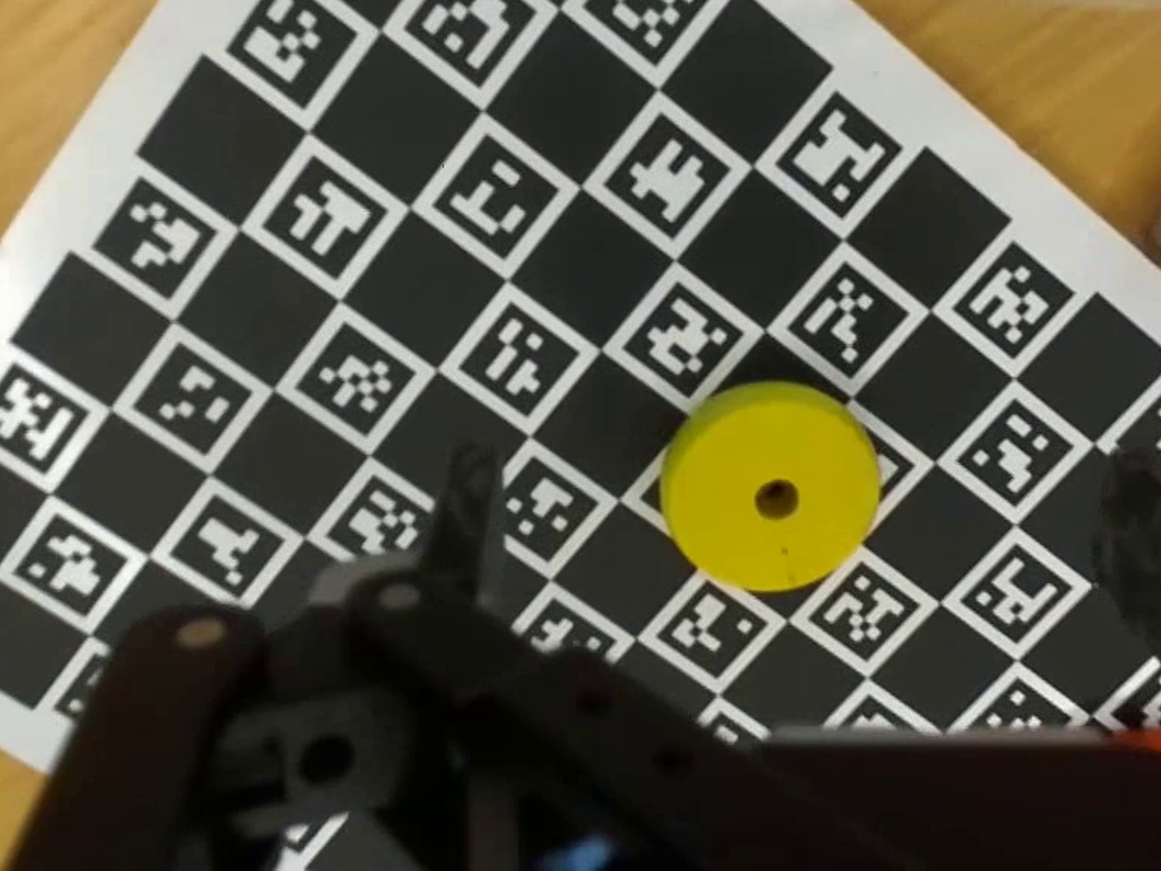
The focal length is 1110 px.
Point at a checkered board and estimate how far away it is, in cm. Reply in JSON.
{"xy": [513, 176], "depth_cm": 18.1}
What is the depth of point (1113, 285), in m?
0.189
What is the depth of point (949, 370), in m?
0.192
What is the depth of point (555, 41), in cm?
17.5
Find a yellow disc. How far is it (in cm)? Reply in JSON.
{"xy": [769, 482], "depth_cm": 19.1}
